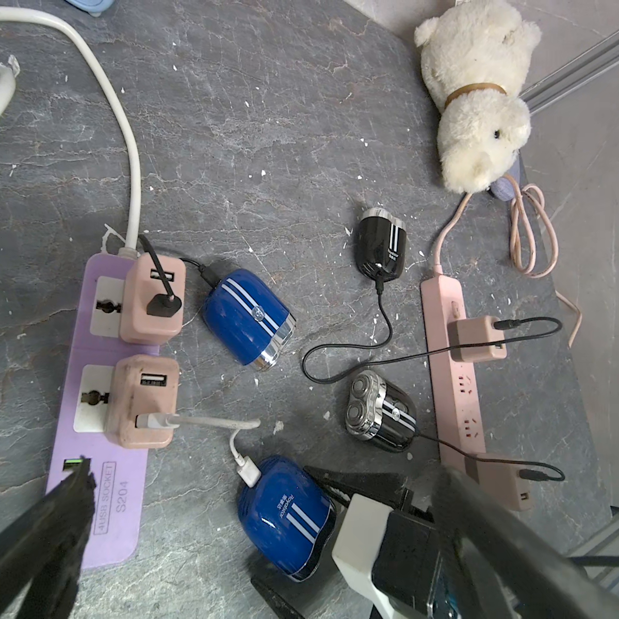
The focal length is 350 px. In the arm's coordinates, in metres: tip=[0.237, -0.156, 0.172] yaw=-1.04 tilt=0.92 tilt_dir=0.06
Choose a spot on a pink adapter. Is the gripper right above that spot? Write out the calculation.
Pink adapter: at (142, 401)
Where the gripper would land: (147, 453)
Offset right in the picture ≈ -0.017 m
Offset up in the picture ≈ 0.025 m
Picture right, in the arm's axes = (cos(yaw), sin(yaw)) = (cos(-1.04), sin(-1.04)) = (0.506, -0.862)
Picture up, in the arm's axes = (-sin(yaw), cos(yaw)) = (0.862, 0.506)
Move = offset right * picture right + offset up * picture up = -0.017 * (0.506, -0.862) + 0.025 * (0.862, 0.506) = (0.013, 0.027) m
Goal = tip + move = (0.237, -0.156) + (0.013, 0.027) = (0.250, -0.129) m
Distance to move = sqrt(0.013^2 + 0.027^2) = 0.030 m
Lined up (within 0.02 m)? 0.030 >= 0.02, so no
